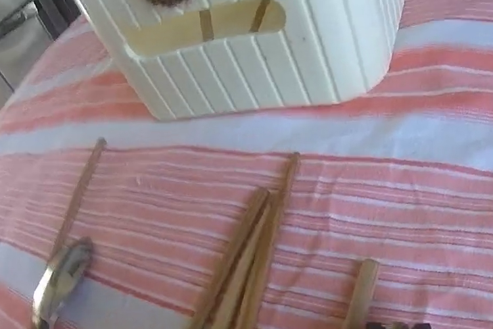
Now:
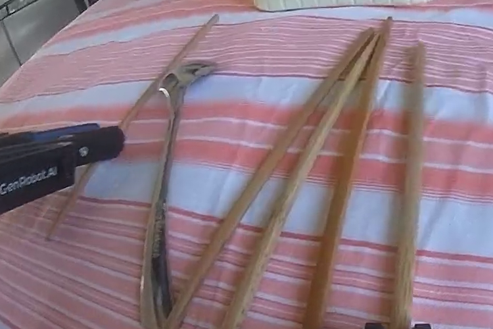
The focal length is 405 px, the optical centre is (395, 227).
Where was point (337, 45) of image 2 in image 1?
[215, 229]
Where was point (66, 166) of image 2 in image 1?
moved
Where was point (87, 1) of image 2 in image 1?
[57, 27]
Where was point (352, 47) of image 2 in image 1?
[233, 236]
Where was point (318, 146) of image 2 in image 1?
out of view
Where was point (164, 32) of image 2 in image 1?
[64, 152]
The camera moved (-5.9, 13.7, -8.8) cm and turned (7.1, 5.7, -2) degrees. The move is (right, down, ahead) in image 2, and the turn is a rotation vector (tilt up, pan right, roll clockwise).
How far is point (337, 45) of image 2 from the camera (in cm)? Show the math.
In image 1: (215, 229)
Lens distortion: too large to triangulate
Estimated depth ≈ 24.5 cm
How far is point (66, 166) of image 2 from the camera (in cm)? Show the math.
In image 1: it moved, so can't triangulate
Estimated depth ≈ 12.2 cm
